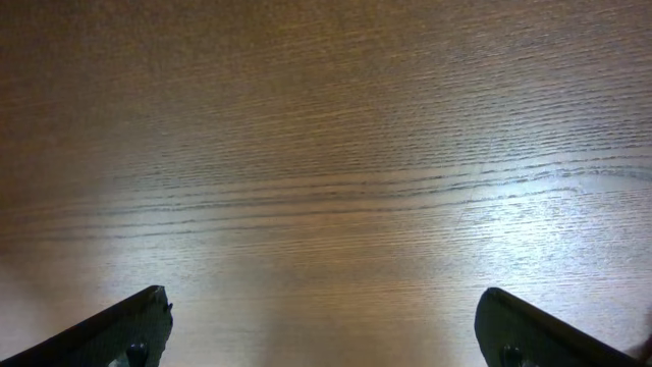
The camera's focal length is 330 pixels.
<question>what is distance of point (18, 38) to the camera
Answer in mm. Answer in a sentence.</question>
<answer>Point (18, 38) has a depth from the camera of 183 mm.</answer>
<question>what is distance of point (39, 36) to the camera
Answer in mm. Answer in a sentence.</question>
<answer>Point (39, 36) has a depth from the camera of 181 mm.</answer>
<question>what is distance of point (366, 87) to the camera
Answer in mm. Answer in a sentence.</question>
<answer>Point (366, 87) has a depth from the camera of 177 mm.</answer>
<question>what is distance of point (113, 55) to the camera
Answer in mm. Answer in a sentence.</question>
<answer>Point (113, 55) has a depth from the camera of 182 mm.</answer>
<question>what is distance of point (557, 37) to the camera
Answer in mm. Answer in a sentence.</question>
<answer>Point (557, 37) has a depth from the camera of 157 mm.</answer>
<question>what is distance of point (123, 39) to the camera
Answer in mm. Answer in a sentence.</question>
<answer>Point (123, 39) has a depth from the camera of 177 mm.</answer>
